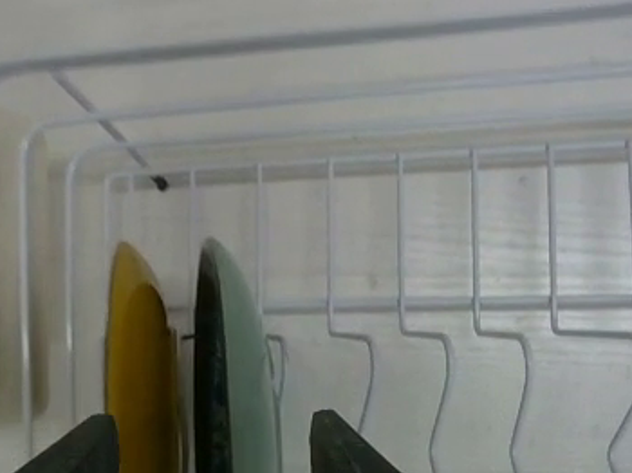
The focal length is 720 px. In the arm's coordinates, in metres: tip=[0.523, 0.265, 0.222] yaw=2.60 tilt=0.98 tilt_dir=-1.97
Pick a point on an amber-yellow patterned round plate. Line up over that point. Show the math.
Amber-yellow patterned round plate: at (139, 338)
Going straight down, the gripper lands at: (263, 417)
Offset right in the image ≈ -0.038 m
Offset up in the image ≈ 0.024 m
Image right, in the arm's axes = (cos(yaw), sin(yaw)) = (cos(2.60), sin(2.60)) = (-0.857, 0.516)
Image up, in the arm's axes = (-sin(yaw), cos(yaw)) = (-0.516, -0.857)
Move = offset right × image right + offset up × image up = -0.038 × (-0.857, 0.516) + 0.024 × (-0.516, -0.857) = (0.020, -0.040) m
Target = tip + move = (0.523, 0.265) + (0.020, -0.040) = (0.543, 0.225) m
Length of the move = √(0.020² + (-0.040)²) = 0.045 m
Lined up before moving (within 0.02 m)? 0.045 ≥ 0.02, so no
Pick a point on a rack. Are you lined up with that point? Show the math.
Rack: at (464, 239)
Going straight down, the gripper lands at: (263, 417)
Offset right in the image ≈ 0.068 m
Offset up in the image ≈ 0.073 m
Image right, in the arm's axes = (cos(yaw), sin(yaw)) = (cos(2.60), sin(2.60)) = (-0.857, 0.516)
Image up, in the arm's axes = (-sin(yaw), cos(yaw)) = (-0.516, -0.857)
Move = offset right × image right + offset up × image up = 0.068 × (-0.857, 0.516) + 0.073 × (-0.516, -0.857) = (-0.096, -0.027) m
Target = tip + move = (0.523, 0.265) + (-0.096, -0.027) = (0.427, 0.238) m
Length of the move = √((-0.096)² + (-0.027)²) = 0.100 m
Lined up (within 0.02 m)? 0.100 ≥ 0.02, so no
